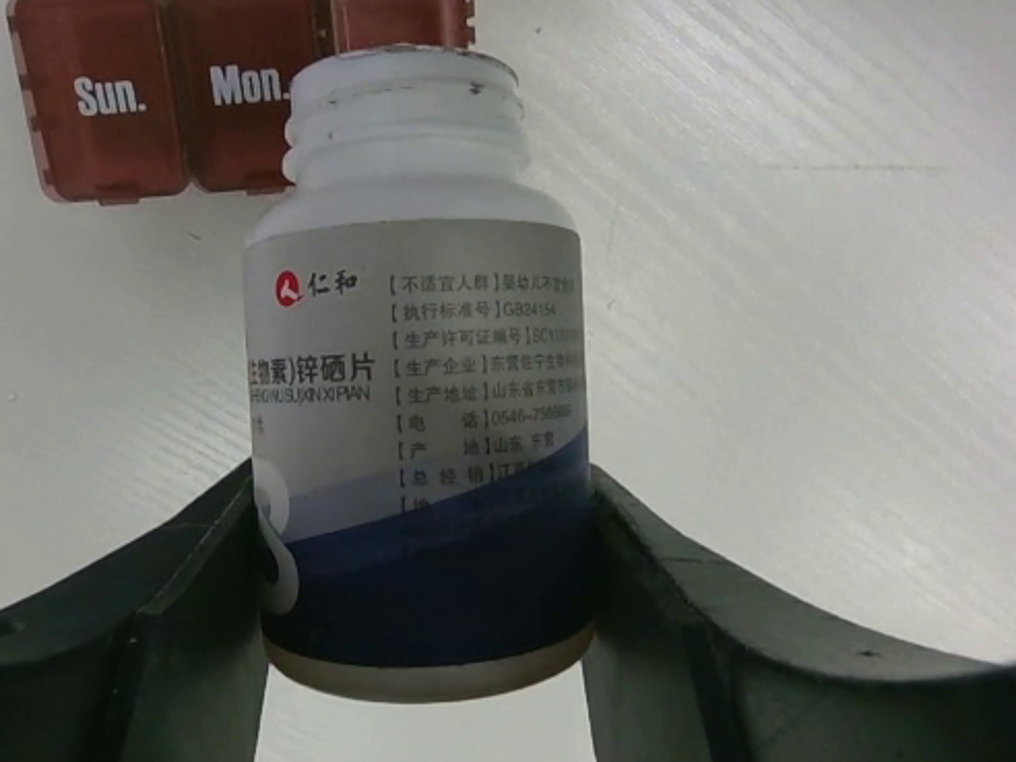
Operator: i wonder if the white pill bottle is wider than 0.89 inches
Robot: yep
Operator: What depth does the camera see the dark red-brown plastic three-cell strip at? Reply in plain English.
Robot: That's 6.0 inches.
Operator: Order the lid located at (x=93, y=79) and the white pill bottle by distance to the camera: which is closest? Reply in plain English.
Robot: The white pill bottle sits closer.
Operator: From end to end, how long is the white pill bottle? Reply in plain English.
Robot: Best guess, 3.3 inches.
